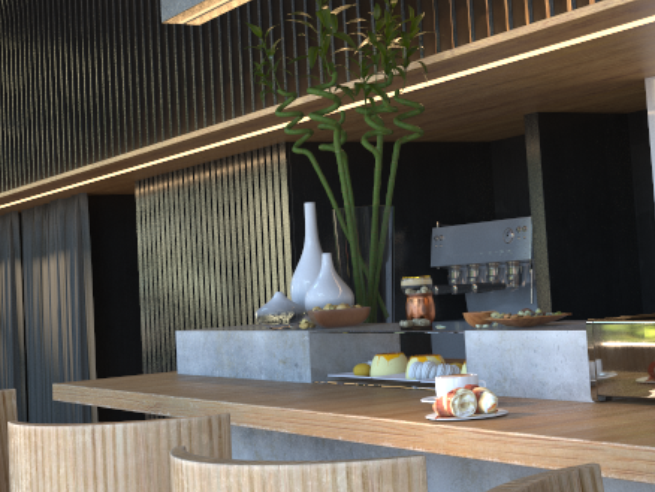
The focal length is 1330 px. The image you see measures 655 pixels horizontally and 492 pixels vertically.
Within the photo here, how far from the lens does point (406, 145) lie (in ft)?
22.2

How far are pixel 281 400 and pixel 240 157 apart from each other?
3631 millimetres

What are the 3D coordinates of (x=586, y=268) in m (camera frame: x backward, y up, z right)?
(-5.89, -0.10, 1.16)

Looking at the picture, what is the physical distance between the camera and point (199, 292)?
7432 mm

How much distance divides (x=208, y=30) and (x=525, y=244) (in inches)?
68.2

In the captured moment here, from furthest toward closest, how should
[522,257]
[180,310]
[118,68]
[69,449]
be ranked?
[180,310], [118,68], [522,257], [69,449]

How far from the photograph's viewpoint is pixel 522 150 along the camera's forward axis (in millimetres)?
6775

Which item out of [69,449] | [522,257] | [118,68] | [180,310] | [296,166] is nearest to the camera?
[69,449]

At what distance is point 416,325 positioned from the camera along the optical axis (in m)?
3.67

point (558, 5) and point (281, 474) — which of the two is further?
point (558, 5)

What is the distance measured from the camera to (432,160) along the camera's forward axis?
685 centimetres

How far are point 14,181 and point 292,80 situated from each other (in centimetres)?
393

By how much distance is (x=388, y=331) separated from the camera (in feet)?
11.5

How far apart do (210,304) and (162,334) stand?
28.6 inches

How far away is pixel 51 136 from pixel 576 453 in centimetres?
626

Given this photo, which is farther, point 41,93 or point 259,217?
point 41,93

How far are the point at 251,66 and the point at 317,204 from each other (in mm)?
1139

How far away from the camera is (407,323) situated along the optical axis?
11.9 feet

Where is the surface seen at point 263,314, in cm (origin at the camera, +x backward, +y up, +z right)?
(-412, -21, -19)

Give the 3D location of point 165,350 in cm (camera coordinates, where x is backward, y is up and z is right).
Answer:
(-788, -60, -93)

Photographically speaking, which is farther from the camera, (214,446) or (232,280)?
(232,280)

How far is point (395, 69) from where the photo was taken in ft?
14.5

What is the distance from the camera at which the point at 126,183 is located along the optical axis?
8337 mm
